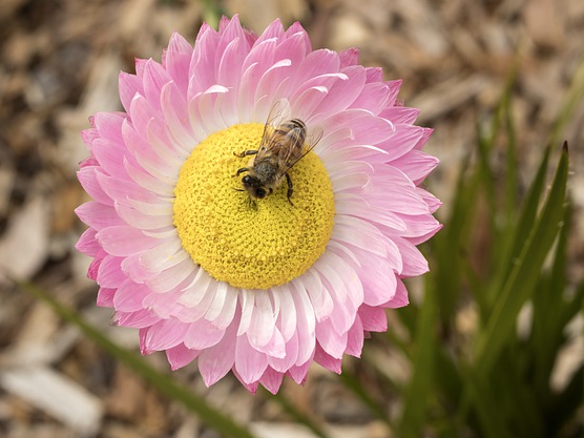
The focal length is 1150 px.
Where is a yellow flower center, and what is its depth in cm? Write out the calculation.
Location: (247, 221)
Endpoints: (180, 172), (320, 254)
Apparent size = √((320 - 180)² + (254 - 172)²) = 162 px
True size ≈ 2.4 cm
Depth = focal length × true size / apparent size = 1150 × 2.4 / 162 = 17.0 cm
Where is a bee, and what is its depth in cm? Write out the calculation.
Location: (276, 152)
Endpoints: (251, 196), (296, 119)
Apparent size = √((296 - 251)² + (196 - 119)²) = 89 px
True size ≈ 1.3 cm
Depth = focal length × true size / apparent size = 1150 × 1.3 / 89 = 16.8 cm
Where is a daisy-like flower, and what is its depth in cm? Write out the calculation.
Location: (241, 241)
Endpoints: (234, 17), (272, 392)
Apparent size = √((272 - 234)² + (392 - 17)²) = 377 px
True size ≈ 5.5 cm
Depth = focal length × true size / apparent size = 1150 × 5.5 / 377 = 16.8 cm
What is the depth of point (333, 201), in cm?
17.4
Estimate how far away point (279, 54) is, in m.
0.163
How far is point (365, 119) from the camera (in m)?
0.167
